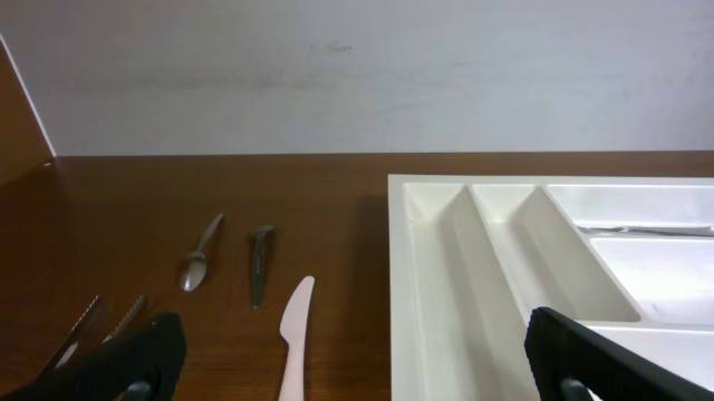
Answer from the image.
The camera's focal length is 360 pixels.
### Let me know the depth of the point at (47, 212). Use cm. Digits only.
47.0

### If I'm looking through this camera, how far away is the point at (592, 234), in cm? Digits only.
39.1

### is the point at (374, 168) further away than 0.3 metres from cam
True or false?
true

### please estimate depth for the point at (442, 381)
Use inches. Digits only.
10.4

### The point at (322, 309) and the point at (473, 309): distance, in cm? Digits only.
13.4

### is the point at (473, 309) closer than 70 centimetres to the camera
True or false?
true

